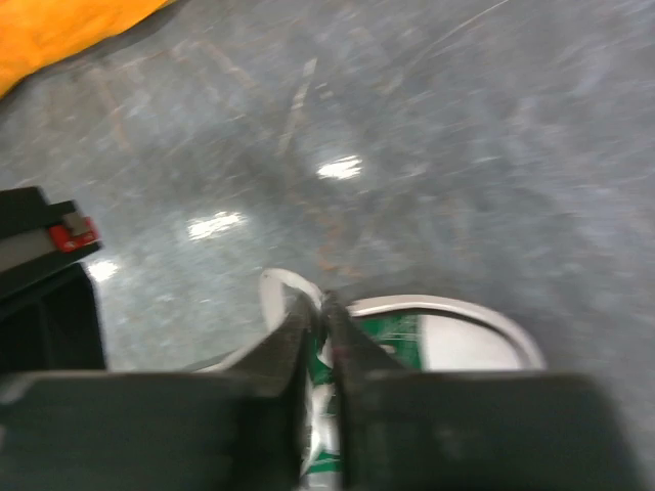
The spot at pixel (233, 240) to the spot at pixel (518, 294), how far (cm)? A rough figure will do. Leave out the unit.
18
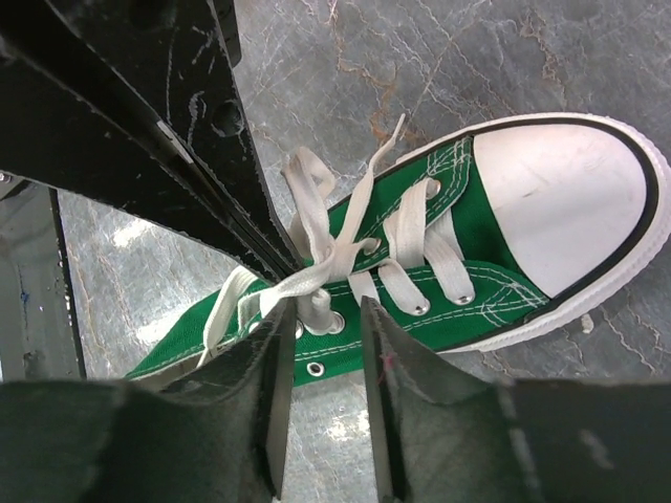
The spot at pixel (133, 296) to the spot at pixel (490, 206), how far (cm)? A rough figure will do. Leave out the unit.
27
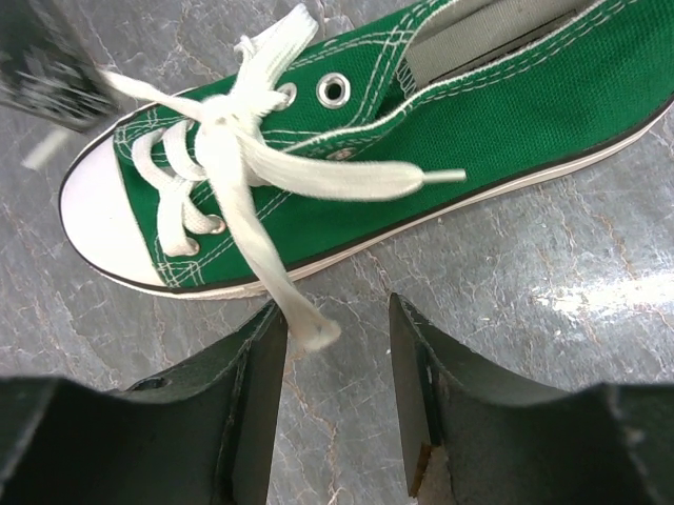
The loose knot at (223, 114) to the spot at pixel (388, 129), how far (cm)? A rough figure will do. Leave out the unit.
5
